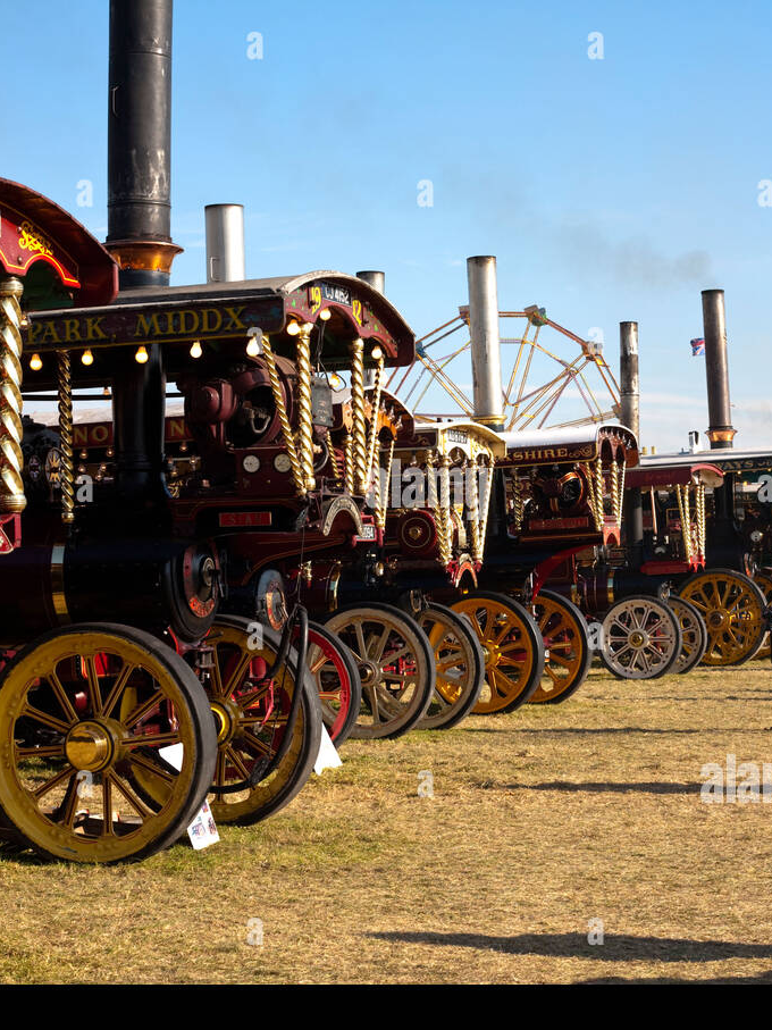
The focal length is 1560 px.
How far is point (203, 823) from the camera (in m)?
6.934
